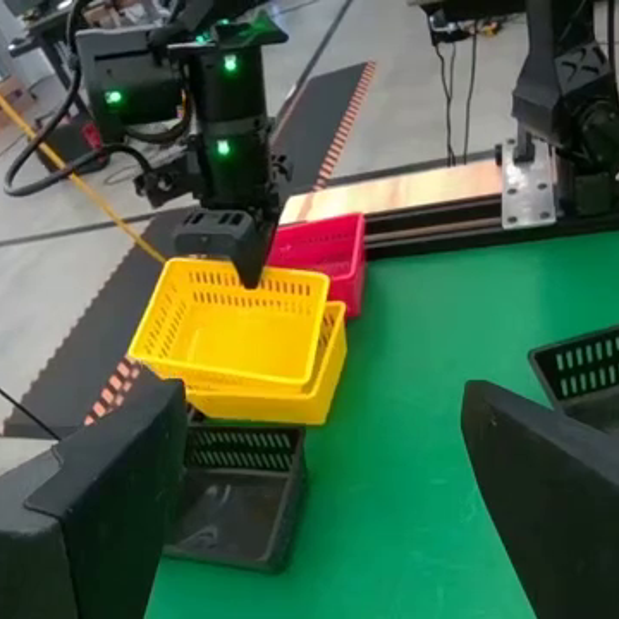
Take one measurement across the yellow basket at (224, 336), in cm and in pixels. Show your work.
Real size: about 16.0 cm
Opposite edges: (143, 318), (318, 337)
Size in the image = sqrt((318 - 143)^2 + (337 - 318)^2) = 176 px
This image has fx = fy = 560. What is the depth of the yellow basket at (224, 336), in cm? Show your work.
Distance = focal length * real size / size in the image = 560 * 16.0 / 176 = 50.9 cm
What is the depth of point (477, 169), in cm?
70.1
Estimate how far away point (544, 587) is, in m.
0.080
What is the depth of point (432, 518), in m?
0.397
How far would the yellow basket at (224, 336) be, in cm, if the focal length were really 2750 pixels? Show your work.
Distance = focal length * real size / size in the image = 2750 * 16.0 / 176 = 250.0 cm
